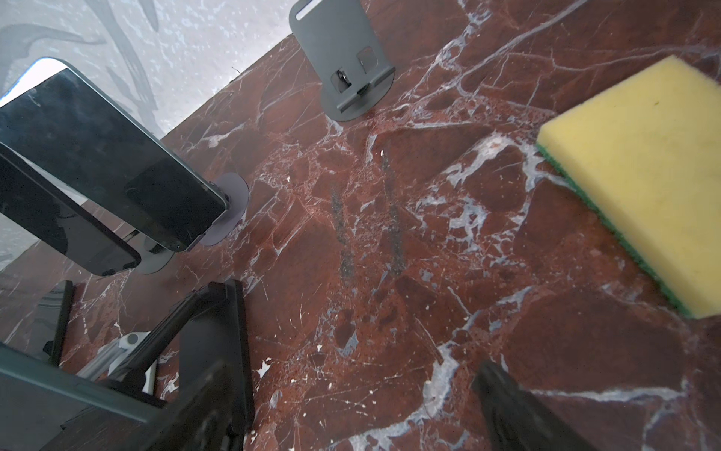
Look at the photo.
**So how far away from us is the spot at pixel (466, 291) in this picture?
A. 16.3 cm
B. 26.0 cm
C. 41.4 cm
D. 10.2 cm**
A

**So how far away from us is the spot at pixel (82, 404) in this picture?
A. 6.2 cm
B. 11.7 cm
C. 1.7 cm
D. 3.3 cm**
B

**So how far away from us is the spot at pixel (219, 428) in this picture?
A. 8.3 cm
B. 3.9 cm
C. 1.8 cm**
A

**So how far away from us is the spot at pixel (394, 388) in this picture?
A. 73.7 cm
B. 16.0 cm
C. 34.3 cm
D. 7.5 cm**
B

